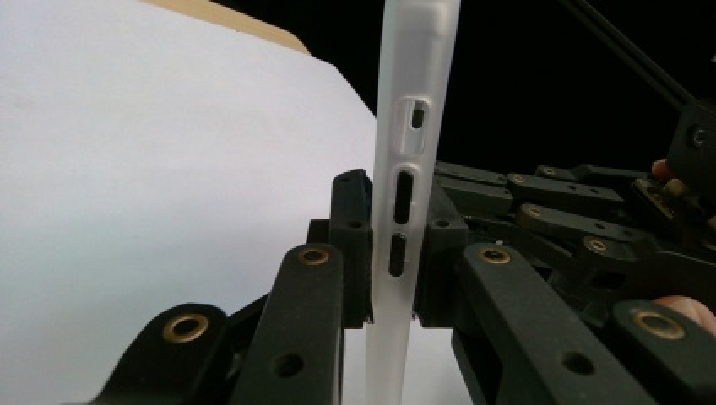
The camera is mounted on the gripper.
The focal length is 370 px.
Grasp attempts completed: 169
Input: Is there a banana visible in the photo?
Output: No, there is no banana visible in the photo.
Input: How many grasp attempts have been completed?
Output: A total of 169 grasp attempts have been completed.
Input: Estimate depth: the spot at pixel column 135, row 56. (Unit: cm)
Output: 28.2 cm
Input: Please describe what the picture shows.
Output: The picture shows a black mechanical gripper holding a translucent, pale item with elongated cutouts along its edge, with a white surface on the left and a dark background on the right.
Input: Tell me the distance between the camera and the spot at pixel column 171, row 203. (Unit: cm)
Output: 22.3 cm
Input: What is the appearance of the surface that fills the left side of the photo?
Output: It is a plain, smooth white surface.
